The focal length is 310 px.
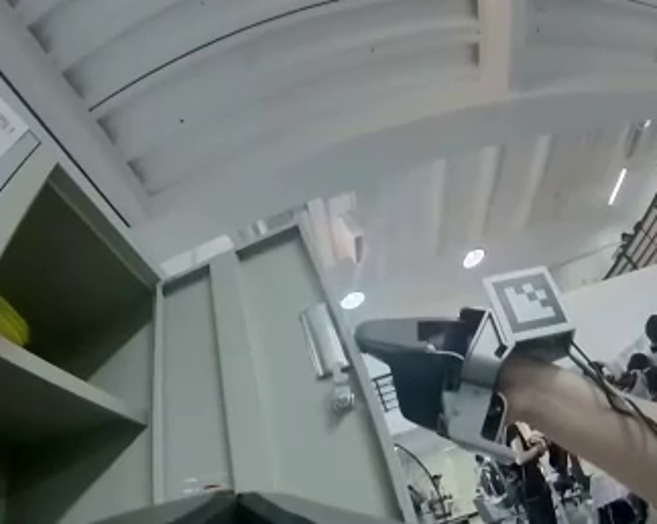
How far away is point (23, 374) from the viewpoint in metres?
0.19

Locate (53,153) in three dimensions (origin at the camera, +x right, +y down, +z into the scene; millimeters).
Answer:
(-313, -157, 283)

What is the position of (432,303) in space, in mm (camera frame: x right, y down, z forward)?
(1930, 711, 5830)

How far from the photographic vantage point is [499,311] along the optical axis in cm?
25.4

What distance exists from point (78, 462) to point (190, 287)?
335 millimetres

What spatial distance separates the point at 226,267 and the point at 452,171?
4332mm

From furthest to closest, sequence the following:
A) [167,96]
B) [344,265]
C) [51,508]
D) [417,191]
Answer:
[344,265] → [417,191] → [167,96] → [51,508]

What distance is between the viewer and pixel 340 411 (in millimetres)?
320

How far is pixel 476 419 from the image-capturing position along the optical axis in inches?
9.10

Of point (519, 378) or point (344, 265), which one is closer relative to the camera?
point (519, 378)

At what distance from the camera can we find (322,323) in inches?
15.59

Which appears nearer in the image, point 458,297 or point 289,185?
point 289,185

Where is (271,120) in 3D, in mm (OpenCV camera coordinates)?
(-233, -661, 1420)

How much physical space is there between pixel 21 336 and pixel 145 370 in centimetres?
19.6

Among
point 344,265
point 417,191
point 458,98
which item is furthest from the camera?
point 344,265

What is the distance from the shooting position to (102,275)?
39.6 centimetres

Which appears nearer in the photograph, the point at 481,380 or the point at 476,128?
the point at 481,380

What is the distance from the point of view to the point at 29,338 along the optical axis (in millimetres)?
390

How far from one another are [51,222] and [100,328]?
9.35 inches

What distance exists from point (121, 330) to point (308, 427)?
382 millimetres

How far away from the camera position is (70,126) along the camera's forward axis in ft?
2.98

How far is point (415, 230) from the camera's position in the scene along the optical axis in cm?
493.6

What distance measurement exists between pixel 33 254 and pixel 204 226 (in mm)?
1065
